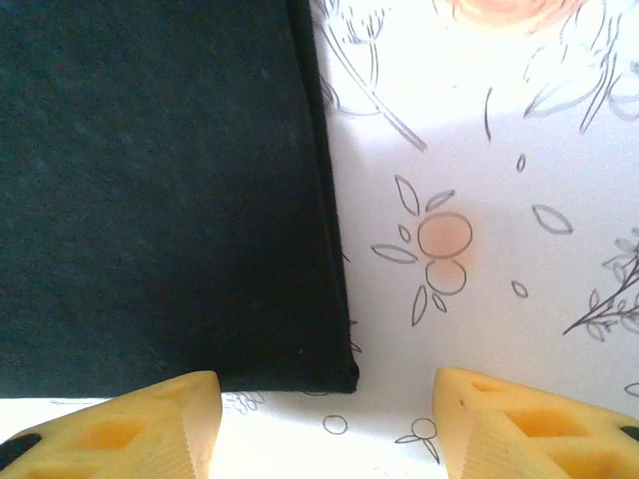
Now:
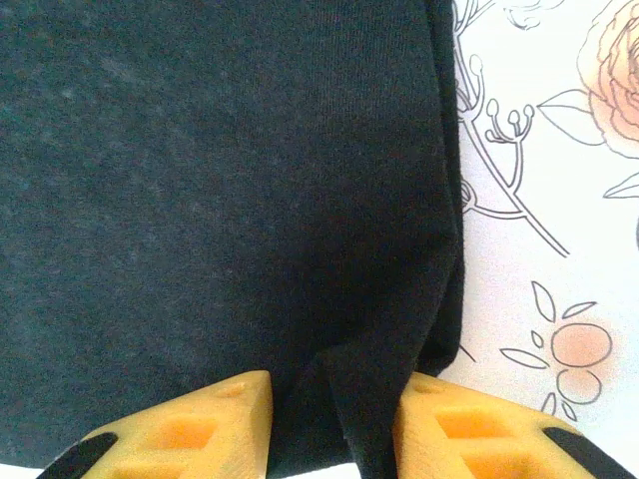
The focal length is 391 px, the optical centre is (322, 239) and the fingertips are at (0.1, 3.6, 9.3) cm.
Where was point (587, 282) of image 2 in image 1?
[445, 173]
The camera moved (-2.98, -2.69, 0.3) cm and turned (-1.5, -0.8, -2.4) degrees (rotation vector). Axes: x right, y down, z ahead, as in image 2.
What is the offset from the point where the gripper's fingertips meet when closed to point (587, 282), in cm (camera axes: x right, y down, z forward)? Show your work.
Same point in image 1: (445, 173)
Lens distortion: small
Without the rotation = (445, 173) rotated by (1.5, 0.8, 2.4) degrees = (455, 167)
Shift in x = 455 - 587 = -132 px
Pixels from centre = 455 - 322 = 133 px
Depth = (focal length * move right - pixels from centre * move ahead) / shift = (391 * (-2.98) - 133 * 0.3) / (-132) = (-1165.18 - 39.9) / (-132) = -1205.08 / (-132) = 9.1 cm
Right of the camera = (x - centre x) * depth / focal length = (587 - 322) * 9.1 / 391 = 6.2 cm
Down from the camera = (y - centre y) * depth / focal length = (282 - 239) * 9.1 / 391 = 1.0 cm
Offset = (right, down, depth) - fingertips = (6.2, 1.0, 9.1) - (0.1, 3.6, 9.3) = (6.1, -2.6, -0.2) cm
Between the fingers? no
